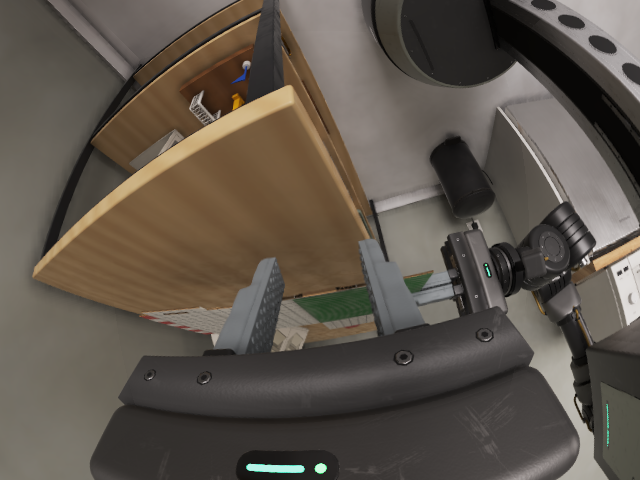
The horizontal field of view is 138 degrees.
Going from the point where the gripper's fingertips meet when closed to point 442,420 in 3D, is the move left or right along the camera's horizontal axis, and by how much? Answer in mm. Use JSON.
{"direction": "right", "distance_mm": 22}

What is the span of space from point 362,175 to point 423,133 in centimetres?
41.9

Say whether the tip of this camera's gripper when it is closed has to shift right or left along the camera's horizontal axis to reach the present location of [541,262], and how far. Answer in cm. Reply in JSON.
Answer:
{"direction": "right", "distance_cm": 20.8}

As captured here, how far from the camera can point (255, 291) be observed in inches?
4.66

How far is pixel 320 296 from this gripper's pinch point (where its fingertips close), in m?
0.092

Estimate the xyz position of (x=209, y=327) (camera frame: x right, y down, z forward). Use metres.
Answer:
(-0.152, 0.120, 0.332)

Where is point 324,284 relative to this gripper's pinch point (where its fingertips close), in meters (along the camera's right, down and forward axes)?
(0.008, 0.067, 0.329)

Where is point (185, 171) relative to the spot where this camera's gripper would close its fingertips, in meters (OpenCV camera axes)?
(-0.104, -0.067, 0.032)

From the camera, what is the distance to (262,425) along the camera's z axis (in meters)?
0.044

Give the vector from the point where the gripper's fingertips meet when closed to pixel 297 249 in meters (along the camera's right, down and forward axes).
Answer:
(-0.028, -0.002, 0.182)

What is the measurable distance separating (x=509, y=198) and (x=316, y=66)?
123.8 centimetres

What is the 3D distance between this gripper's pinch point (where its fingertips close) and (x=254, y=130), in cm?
9.7

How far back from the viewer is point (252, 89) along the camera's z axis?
18.8cm

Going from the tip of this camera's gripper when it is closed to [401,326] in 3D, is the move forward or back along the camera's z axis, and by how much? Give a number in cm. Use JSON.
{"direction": "back", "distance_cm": 7.3}

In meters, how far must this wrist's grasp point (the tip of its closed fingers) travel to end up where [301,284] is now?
0.320

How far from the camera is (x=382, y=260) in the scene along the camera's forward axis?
0.121 meters

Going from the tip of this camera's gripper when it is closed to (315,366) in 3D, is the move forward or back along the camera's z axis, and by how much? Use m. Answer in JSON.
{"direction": "back", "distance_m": 0.094}

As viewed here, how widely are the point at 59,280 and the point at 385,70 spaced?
3.881 feet

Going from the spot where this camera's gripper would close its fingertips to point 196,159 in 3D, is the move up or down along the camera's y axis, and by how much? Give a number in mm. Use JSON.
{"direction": "up", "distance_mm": 73}

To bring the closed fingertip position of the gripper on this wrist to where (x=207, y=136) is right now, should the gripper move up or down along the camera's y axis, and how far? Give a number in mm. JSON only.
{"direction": "up", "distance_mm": 87}
